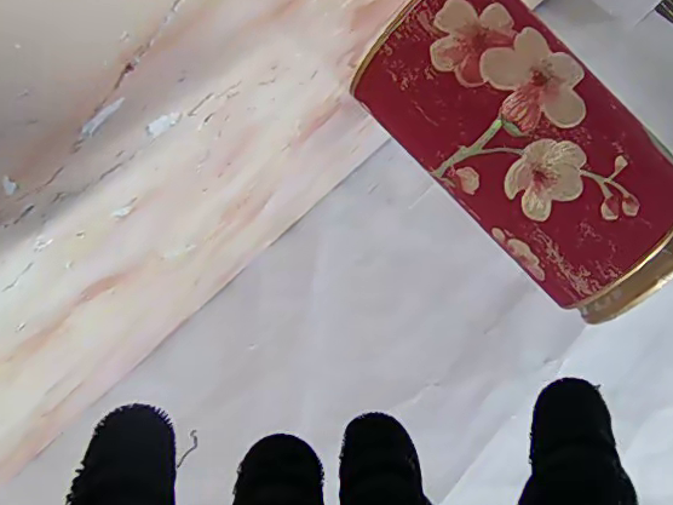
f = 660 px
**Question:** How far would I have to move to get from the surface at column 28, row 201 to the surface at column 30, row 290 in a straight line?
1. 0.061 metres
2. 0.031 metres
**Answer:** 1.

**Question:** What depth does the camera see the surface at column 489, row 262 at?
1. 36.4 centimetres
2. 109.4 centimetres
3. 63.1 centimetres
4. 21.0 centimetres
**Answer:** 3.

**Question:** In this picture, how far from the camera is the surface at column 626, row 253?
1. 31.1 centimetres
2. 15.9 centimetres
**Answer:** 1.

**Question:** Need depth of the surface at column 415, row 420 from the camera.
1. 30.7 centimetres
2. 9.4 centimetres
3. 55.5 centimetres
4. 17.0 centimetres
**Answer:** 3.

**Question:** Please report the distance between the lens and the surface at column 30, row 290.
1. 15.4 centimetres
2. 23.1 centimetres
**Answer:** 2.

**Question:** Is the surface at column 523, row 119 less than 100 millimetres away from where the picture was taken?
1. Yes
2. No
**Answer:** 2.

